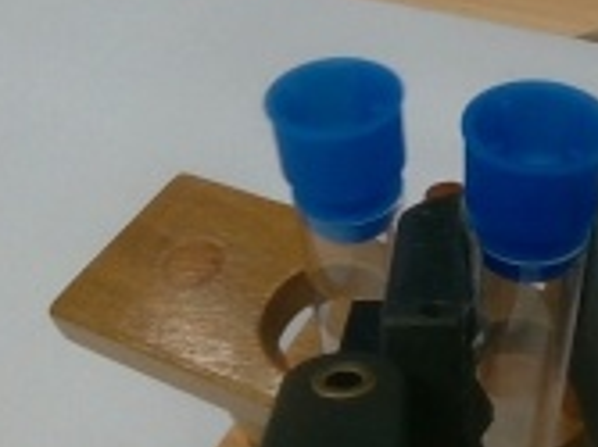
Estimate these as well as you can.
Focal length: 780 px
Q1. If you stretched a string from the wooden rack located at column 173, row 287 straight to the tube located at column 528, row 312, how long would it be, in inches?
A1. 2.7 inches

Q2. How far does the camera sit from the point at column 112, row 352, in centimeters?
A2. 13.2 centimeters

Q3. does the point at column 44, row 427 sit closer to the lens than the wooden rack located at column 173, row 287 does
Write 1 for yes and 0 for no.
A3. 0

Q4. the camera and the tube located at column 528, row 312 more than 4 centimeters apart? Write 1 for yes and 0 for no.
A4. 1

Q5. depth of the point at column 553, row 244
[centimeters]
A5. 7.4 centimeters

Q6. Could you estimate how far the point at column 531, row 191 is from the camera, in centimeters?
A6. 7.0 centimeters

